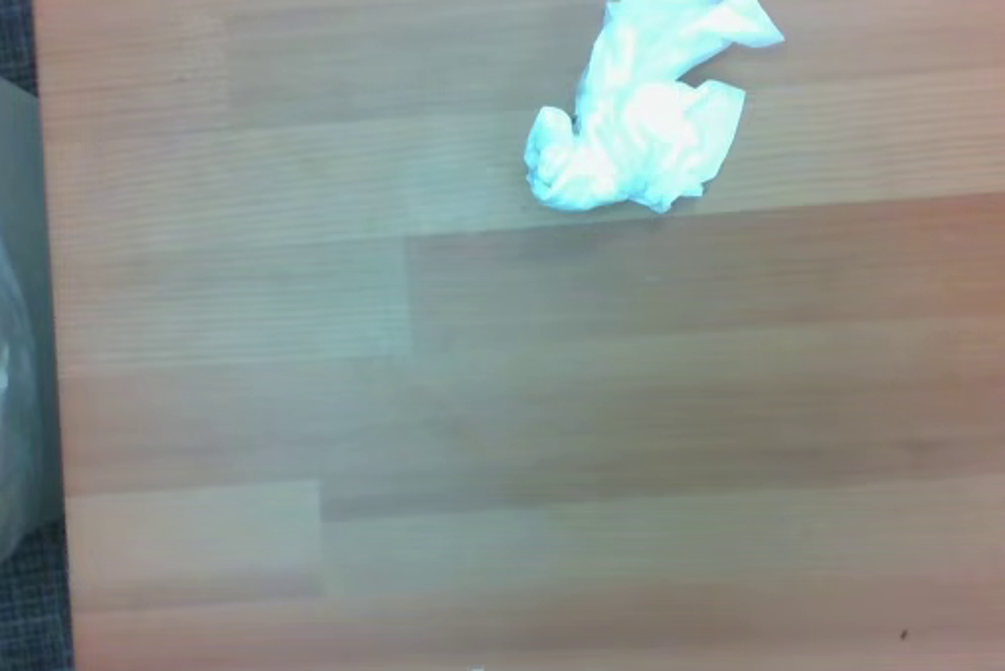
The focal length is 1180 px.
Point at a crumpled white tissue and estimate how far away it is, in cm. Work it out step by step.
Position in the image: (645, 105)
Edge pixels: (587, 65), (731, 145)
Apparent size = √((731 − 587)² + (145 − 65)²) = 165 px
Real size ≈ 6.0 cm
Depth = focal length × real size / apparent size = 1180 × 6.0 / 165 = 42.9 cm
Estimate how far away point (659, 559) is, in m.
0.429
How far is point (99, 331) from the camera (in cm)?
43.7
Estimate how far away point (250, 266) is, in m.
0.436
